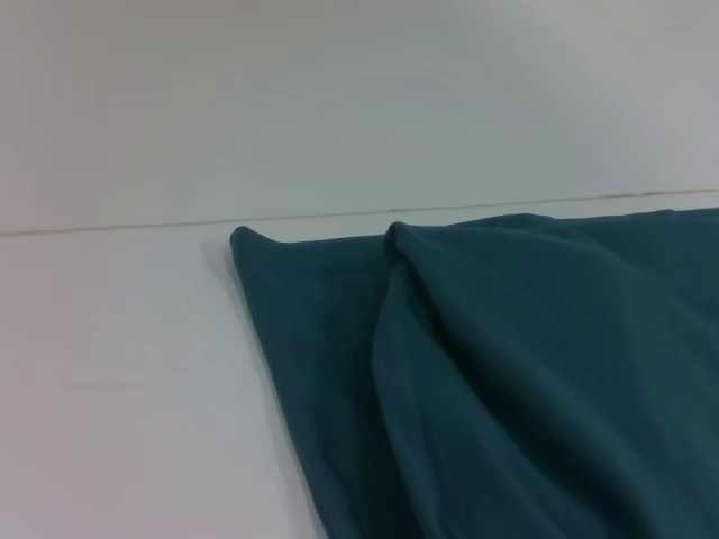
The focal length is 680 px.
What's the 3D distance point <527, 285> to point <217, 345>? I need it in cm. 14.7 cm
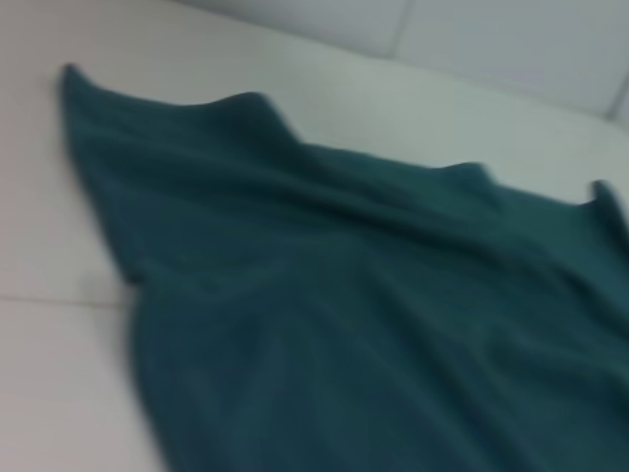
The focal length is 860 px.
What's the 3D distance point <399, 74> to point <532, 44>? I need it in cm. 23.3 cm
